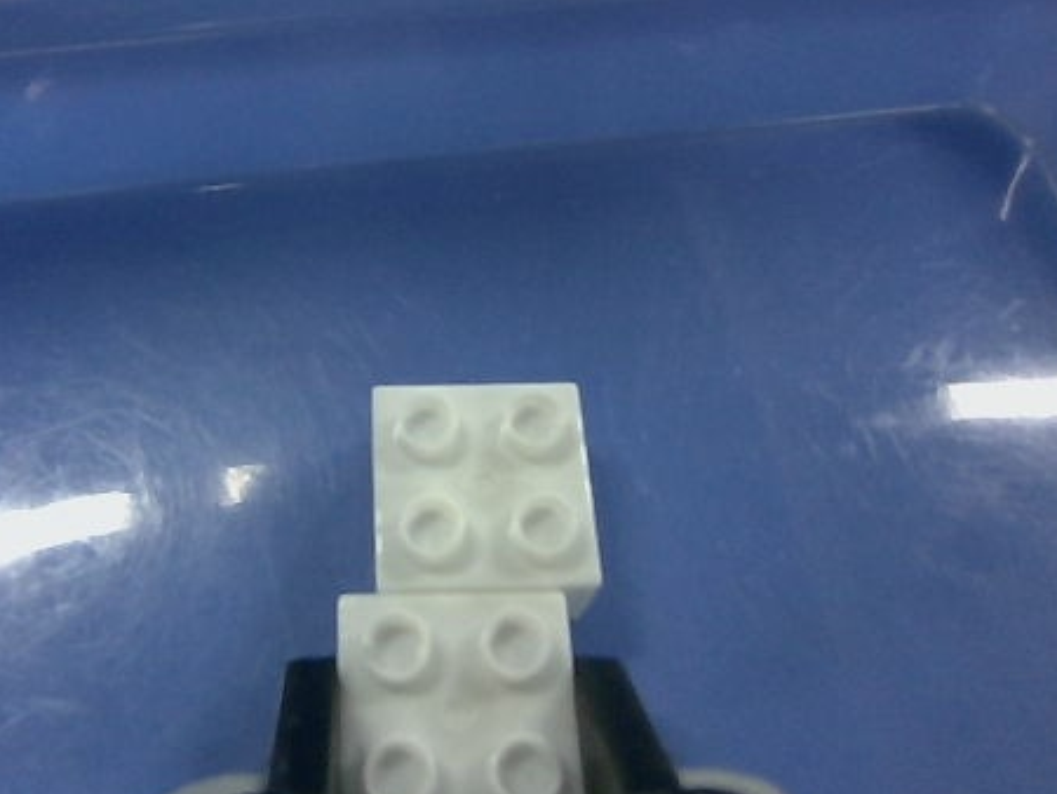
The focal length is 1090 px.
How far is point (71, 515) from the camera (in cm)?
17.8
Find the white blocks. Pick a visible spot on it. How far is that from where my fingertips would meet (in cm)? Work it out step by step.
Where the fingertips would meet: at (453, 727), depth ≈ 16.0 cm
White blocks: at (477, 487), depth ≈ 15.9 cm
Ahead = object depth - fingertip depth = 15.9 - 16.0 = -0.1 cm
Right of the fingertips ≈ 0.3 cm
Down from the fingertips ≈ -3.5 cm
Straight-line distance = √(ahead² + right² + down²) = √((-0.1)² + 0.3² + (-3.5)²) = 3.5 cm
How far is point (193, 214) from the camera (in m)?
0.207
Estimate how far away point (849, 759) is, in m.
0.160
